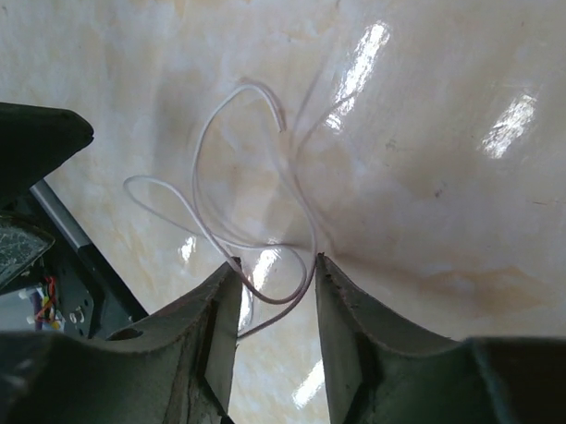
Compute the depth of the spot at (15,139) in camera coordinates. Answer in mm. approx. 147 millimeters
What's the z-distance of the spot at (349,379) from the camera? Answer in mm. approx. 78 millimeters
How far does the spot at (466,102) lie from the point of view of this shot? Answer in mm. approx. 111 millimeters
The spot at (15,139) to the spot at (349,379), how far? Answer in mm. approx. 155 millimeters
